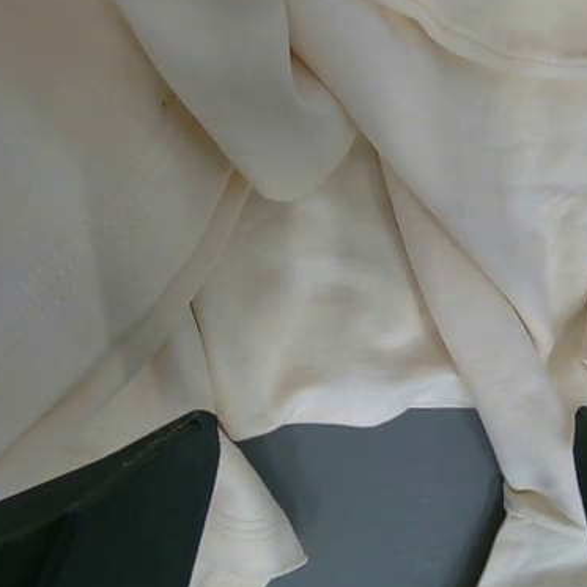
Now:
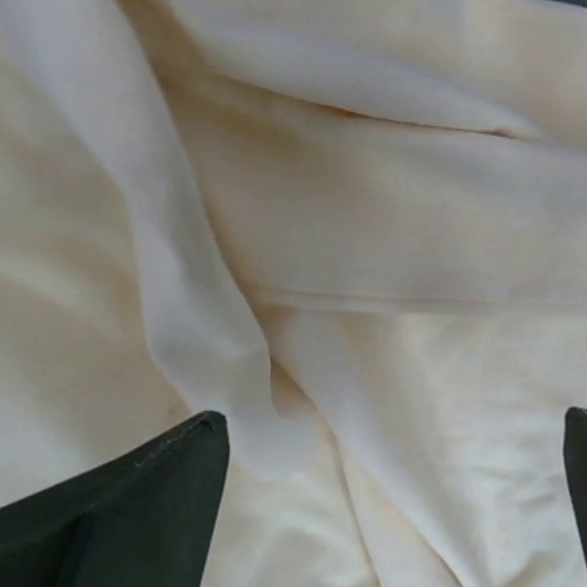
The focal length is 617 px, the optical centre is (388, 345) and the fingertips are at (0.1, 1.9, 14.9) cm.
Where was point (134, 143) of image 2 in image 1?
out of view
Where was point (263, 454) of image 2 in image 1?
[284, 167]
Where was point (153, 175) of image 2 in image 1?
out of view
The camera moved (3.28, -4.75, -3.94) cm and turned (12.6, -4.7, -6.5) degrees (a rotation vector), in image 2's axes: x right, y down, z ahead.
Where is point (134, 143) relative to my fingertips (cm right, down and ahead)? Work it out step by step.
In image 1: out of view, so can't triangulate
Depth ~ 15.3 cm
Right of the camera = (x - centre x) * depth / focal length = (134 - 388) * 15.3 / 617 = -6.3 cm
Down from the camera = (y - centre y) * depth / focal length = (143 - 345) * 15.3 / 617 = -5.0 cm
From the fingertips = (right, down, depth) - fingertips = (-6.3, -5.0, 15.3) - (0.1, 1.9, 14.9) = (-6.4, -6.9, 0.4) cm
Between the fingers? no
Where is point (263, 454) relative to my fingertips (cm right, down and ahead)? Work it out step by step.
In image 1: (284, 167)
Lens distortion: small
With the camera's turn undone = (284, 167) rotated by (-12.6, 4.7, 6.5) degrees = (351, 301)
Disparity in y = 301 - 454 = -153 px
Pixels from centre = 301 - 345 = -44 px
Depth = (focal length * move down - pixels from centre * move ahead) / disparity = (617 * (-4.75) - (-44) * (-3.94)) / (-153) = (-2930.75 - 173.36) / (-153) = -3104.11 / (-153) = 20.3 cm
Right of the camera = (x - centre x) * depth / focal length = (263 - 388) * 20.3 / 617 = -4.1 cm
Down from the camera = (y - centre y) * depth / focal length = (454 - 345) * 20.3 / 617 = 3.6 cm
From the fingertips = (right, down, depth) - fingertips = (-4.1, 3.6, 20.3) - (0.1, 1.9, 14.9) = (-4.2, 1.7, 5.4) cm
Between the fingers? no
